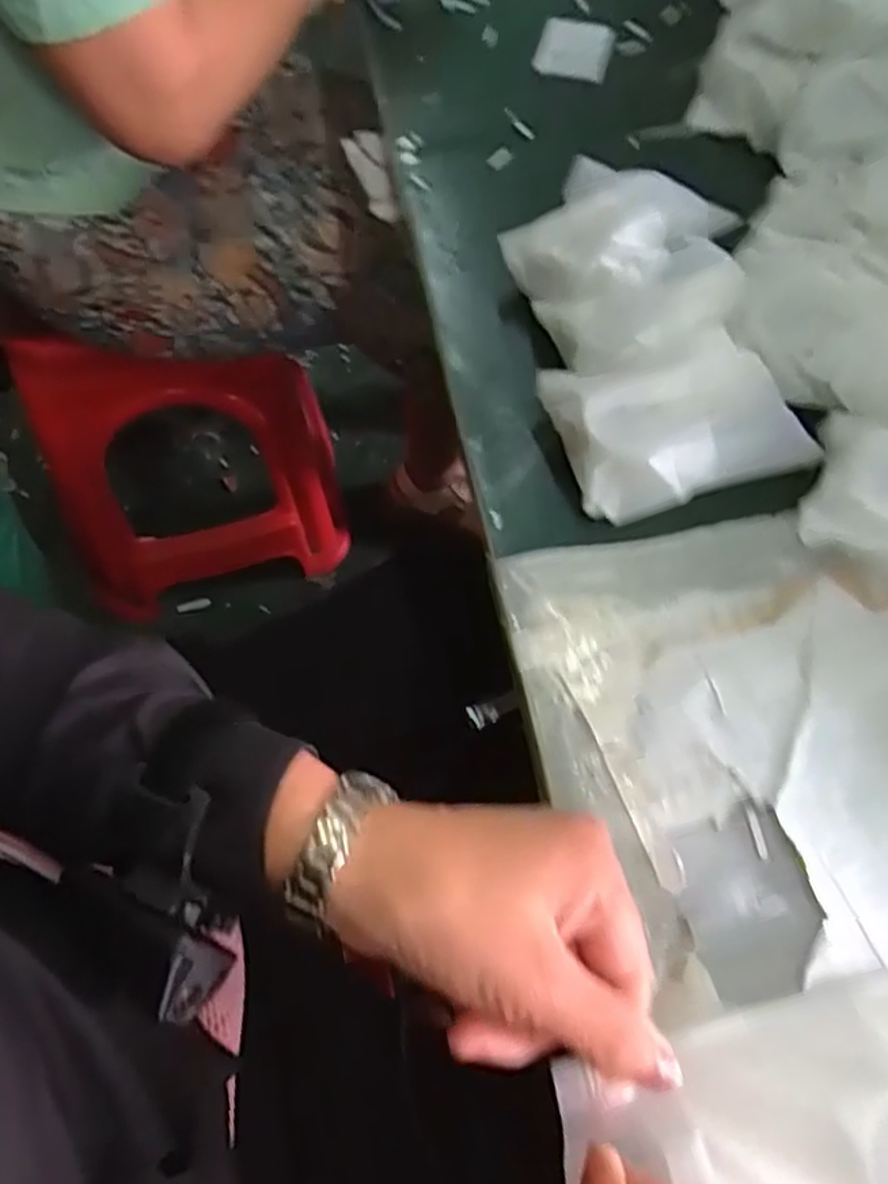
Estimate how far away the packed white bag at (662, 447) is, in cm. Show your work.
Edge pixels: (567, 456), (779, 391)
Actual size ≈ 11.2 cm
Size in the image = √((779 - 567)² + (456 - 391)²) = 222 px
Focal length ≈ 820 px
Distance = focal length × actual size / size in the image = 820 × 11.2 / 222 = 41.4 cm
